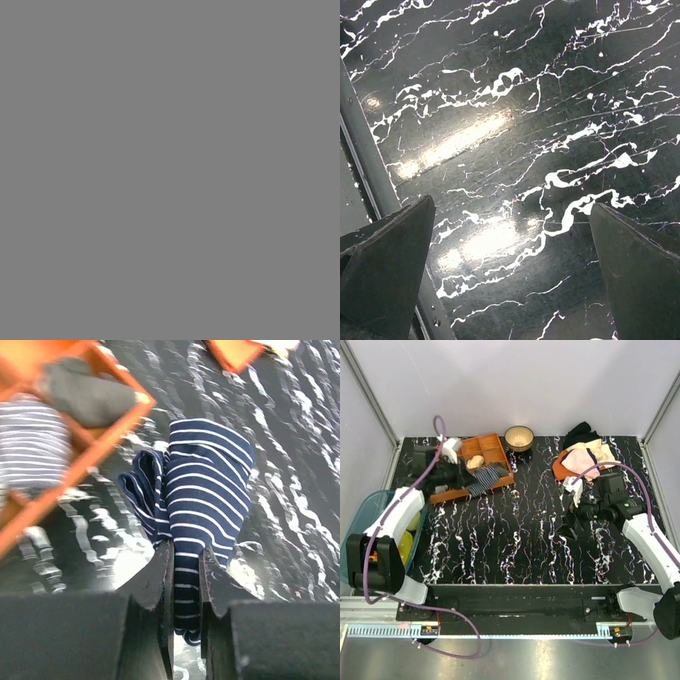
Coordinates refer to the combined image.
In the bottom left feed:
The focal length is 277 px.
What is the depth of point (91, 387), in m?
0.277
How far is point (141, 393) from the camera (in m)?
0.307
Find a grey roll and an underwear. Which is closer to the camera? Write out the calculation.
Grey roll: pixel (81, 389), depth ≈ 27.2 cm
Underwear: pixel (206, 481), depth ≈ 13.9 cm
Compare the depths: 13.9 < 27.2
Closer to the camera: underwear
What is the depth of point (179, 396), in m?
0.392
